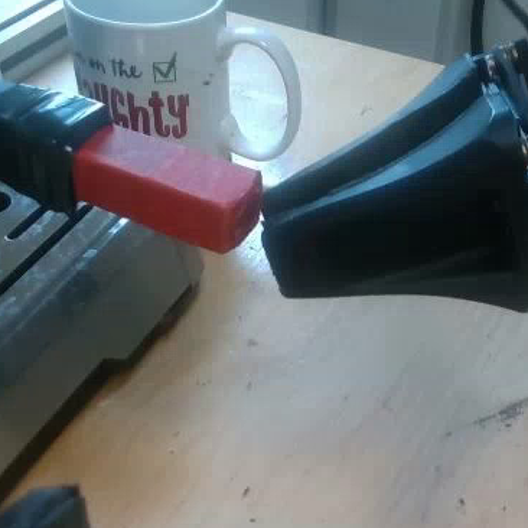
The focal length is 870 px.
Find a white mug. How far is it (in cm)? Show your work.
Location: (146, 56)
Edges: (66, 19), (300, 92)
Size in the image = √((300 − 66)² + (92 − 19)²) = 245 px
True size ≈ 12.2 cm
Depth = focal length × true size / size in the image = 870 × 12.2 / 245 = 43.3 cm
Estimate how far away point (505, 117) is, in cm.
21.6
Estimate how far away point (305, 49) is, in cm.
63.4
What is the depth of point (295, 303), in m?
0.43
